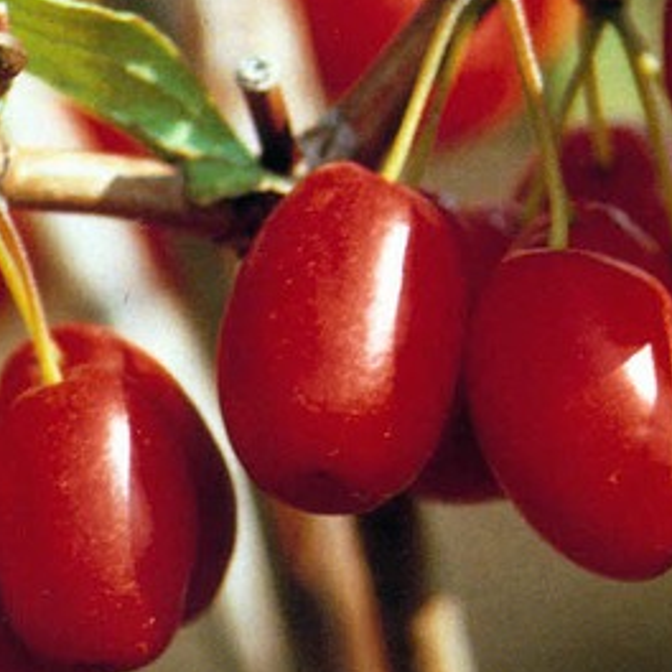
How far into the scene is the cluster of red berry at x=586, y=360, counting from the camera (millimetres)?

It's 172 millimetres away.

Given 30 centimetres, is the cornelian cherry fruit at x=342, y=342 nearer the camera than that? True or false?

true

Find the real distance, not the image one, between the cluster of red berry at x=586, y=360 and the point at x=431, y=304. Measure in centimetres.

roughly 0.9 centimetres

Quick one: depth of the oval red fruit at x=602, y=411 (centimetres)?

The camera is 17.2 centimetres from the oval red fruit at x=602, y=411.

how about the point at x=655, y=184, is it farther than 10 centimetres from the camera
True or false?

true

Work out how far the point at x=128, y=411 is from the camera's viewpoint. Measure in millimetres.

Depth: 180 millimetres.

